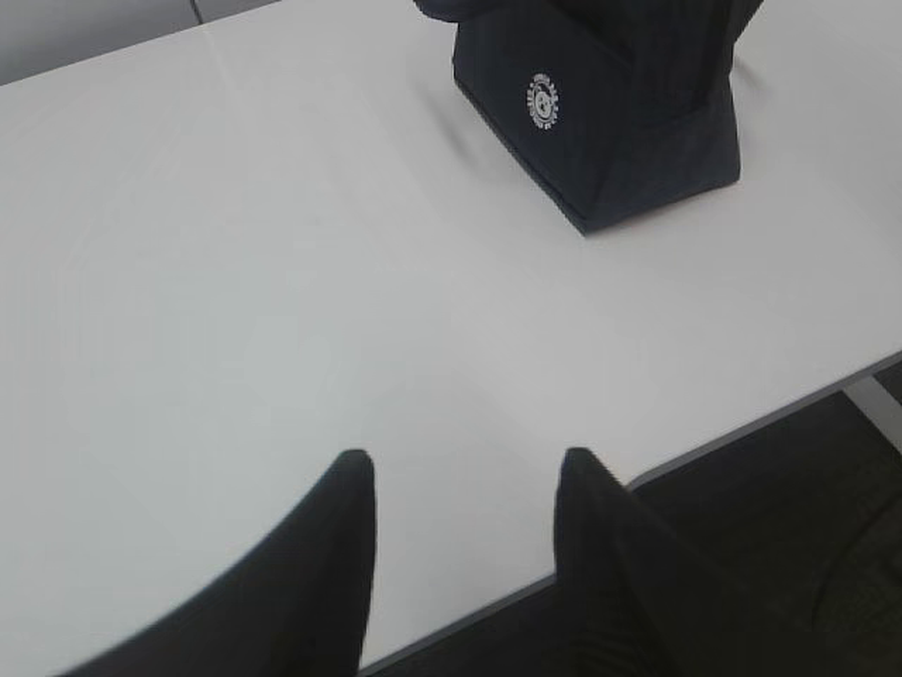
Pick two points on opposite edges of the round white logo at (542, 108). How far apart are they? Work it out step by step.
Physical size ≈ 3.5 cm
Opposite edges: (542, 74), (542, 129)
Size in the image = 129 - 74 = 55 px
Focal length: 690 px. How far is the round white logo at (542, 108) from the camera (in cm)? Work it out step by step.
Distance = focal length · physical size / size in the image = 690 · 3.5 / 55 = 43.9 cm
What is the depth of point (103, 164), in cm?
55.4
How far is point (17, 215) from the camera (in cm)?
52.7
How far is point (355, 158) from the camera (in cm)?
53.3
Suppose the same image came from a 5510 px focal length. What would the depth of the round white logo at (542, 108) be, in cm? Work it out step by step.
Distance = focal length · physical size / size in the image = 5510 · 3.5 / 55 = 350.6 cm
